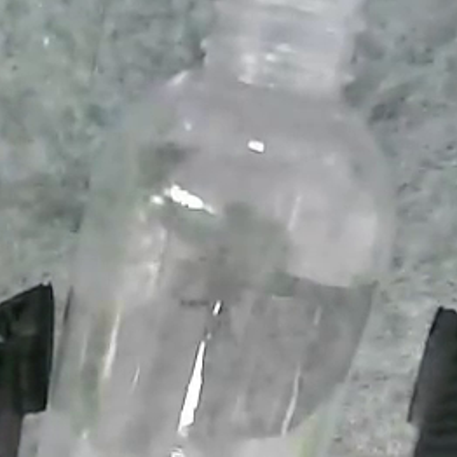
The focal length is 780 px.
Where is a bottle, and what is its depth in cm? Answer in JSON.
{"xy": [236, 236], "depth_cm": 12.3}
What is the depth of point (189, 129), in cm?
11.9
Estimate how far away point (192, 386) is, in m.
0.129
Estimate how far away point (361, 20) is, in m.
0.126
